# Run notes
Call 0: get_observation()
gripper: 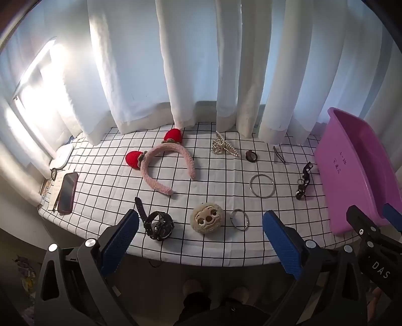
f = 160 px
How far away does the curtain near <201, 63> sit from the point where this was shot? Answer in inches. 14.3
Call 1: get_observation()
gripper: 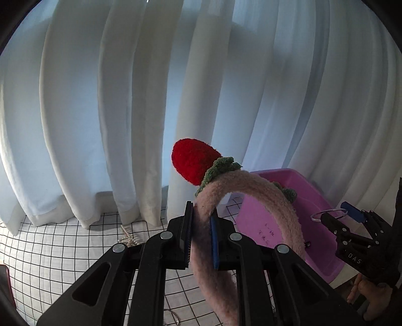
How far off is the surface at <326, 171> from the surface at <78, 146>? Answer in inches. 29.4
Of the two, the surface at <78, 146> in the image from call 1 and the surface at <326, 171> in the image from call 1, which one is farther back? surface at <326, 171> in the image from call 1
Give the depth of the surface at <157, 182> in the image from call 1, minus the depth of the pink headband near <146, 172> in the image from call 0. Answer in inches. -2.2
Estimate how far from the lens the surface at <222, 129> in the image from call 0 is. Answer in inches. 19.5
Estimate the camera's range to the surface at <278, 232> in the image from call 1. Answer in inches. 11.2
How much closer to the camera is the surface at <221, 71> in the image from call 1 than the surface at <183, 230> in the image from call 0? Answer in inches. 4.0
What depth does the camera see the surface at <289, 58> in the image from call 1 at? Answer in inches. 11.9
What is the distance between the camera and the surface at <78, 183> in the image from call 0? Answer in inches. 16.5
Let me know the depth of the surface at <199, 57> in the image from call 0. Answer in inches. 13.7
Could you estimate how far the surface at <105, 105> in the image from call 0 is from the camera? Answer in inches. 18.8
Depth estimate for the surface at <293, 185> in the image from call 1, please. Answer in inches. 18.9
